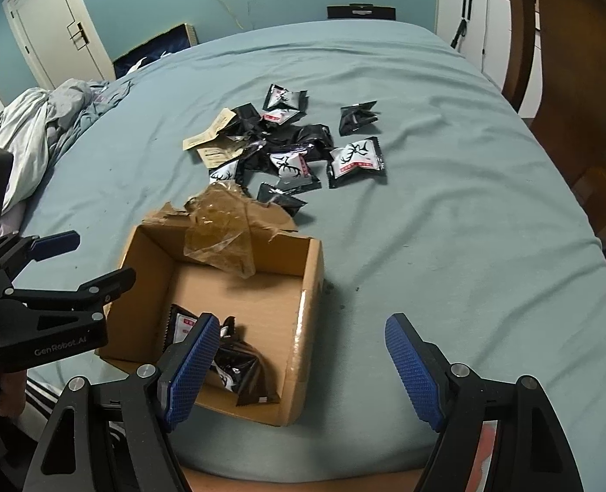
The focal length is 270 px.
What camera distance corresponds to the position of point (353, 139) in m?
0.32

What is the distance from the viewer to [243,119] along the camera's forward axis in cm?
32.5

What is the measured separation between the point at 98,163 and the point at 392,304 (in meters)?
0.58

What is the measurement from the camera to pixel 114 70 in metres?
1.34

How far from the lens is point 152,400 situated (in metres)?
0.06

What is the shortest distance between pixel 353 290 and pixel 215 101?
0.43m

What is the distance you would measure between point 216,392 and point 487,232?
0.30 meters

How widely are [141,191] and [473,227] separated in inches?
16.85

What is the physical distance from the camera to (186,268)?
10.40 inches

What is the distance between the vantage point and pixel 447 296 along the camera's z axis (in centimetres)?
20.9

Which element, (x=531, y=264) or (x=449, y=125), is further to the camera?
(x=449, y=125)

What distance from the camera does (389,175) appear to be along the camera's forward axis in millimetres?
282

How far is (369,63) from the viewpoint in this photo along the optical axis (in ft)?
1.43

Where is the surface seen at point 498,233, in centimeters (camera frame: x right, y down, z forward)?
(20.8, -1.4, 22.9)

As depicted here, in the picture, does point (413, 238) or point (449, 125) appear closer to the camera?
point (413, 238)

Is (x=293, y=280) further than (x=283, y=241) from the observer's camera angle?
Yes

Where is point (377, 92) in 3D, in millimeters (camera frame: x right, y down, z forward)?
(123, -253, 376)

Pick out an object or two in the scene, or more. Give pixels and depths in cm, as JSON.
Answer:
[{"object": "bed", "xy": [455, 235], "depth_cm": 23.6}, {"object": "cardboard box", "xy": [310, 300], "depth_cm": 16.5}]
